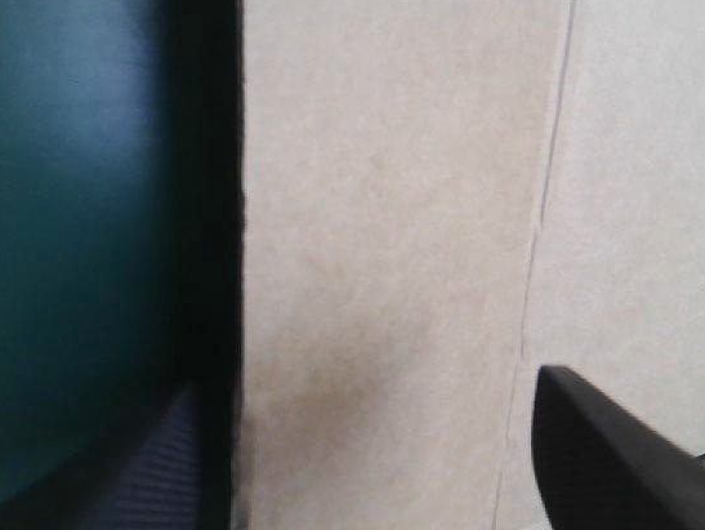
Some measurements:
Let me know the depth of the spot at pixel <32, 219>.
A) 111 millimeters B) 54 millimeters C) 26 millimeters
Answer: A) 111 millimeters
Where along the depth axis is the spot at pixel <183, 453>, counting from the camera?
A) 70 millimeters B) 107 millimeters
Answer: B) 107 millimeters
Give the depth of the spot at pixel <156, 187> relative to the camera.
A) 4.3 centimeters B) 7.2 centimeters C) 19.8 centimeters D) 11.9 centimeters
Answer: D) 11.9 centimeters
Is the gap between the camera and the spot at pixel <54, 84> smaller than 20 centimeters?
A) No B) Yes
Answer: B) Yes
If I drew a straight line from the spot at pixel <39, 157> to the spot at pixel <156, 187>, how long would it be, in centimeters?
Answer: 2.0 centimeters
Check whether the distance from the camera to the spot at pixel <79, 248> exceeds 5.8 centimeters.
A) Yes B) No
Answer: A) Yes
